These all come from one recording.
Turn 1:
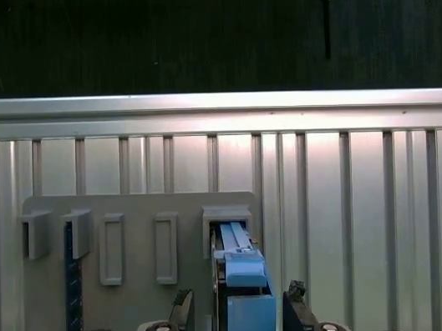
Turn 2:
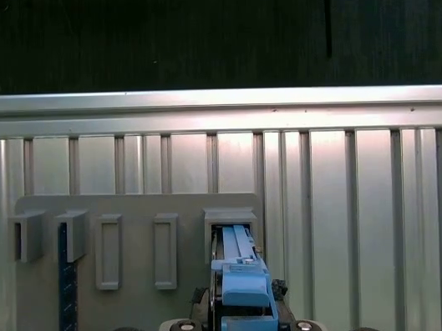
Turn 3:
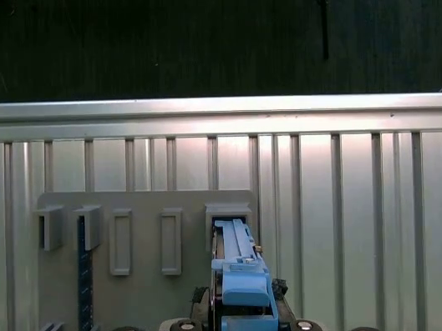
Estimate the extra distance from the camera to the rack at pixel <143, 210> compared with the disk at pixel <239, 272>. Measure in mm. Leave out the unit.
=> 169
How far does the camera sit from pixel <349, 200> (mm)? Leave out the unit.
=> 320
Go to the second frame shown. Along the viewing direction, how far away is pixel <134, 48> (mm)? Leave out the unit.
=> 1086
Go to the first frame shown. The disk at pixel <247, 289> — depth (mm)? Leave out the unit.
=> 141
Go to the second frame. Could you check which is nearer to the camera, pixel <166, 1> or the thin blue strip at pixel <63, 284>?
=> thin blue strip at pixel <63, 284>
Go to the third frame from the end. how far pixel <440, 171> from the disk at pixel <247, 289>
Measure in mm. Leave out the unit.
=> 249
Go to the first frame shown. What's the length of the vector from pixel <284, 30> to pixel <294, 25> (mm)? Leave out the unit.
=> 39
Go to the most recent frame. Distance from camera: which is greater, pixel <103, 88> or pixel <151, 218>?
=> pixel <103, 88>
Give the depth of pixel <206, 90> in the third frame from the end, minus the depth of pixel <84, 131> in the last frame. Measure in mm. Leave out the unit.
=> 792
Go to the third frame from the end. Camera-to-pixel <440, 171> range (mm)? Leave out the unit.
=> 298
